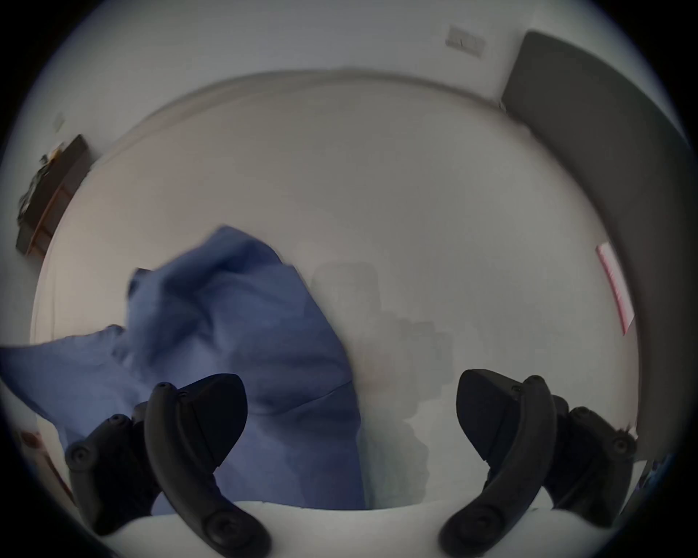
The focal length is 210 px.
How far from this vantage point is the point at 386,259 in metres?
0.180

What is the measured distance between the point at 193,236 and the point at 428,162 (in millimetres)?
314

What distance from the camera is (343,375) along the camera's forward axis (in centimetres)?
13.7

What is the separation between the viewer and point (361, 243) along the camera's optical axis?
18.6 cm

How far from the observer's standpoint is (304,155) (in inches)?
9.43

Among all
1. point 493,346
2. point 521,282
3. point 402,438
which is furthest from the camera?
point 521,282

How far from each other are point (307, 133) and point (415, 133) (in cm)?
18.0

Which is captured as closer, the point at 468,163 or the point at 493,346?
the point at 493,346

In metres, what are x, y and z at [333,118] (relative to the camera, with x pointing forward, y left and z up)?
(0.291, 0.026, 0.281)

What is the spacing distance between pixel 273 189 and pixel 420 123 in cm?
31.0

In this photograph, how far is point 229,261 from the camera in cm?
17.1

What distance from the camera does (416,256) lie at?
0.183 meters

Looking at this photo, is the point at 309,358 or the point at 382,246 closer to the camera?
the point at 309,358

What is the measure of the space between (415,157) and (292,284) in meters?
0.243

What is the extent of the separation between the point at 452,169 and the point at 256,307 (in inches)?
11.88

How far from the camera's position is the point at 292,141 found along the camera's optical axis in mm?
256

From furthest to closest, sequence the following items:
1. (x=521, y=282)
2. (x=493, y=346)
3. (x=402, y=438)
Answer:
(x=521, y=282) → (x=493, y=346) → (x=402, y=438)

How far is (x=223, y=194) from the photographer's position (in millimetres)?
208

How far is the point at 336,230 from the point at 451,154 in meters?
0.248

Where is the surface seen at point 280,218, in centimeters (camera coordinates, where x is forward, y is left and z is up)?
(19.4, 6.8, 6.2)

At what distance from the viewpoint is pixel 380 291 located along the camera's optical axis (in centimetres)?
16.8

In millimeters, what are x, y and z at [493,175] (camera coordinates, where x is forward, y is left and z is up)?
(258, -239, 171)

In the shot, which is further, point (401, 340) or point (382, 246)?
point (382, 246)
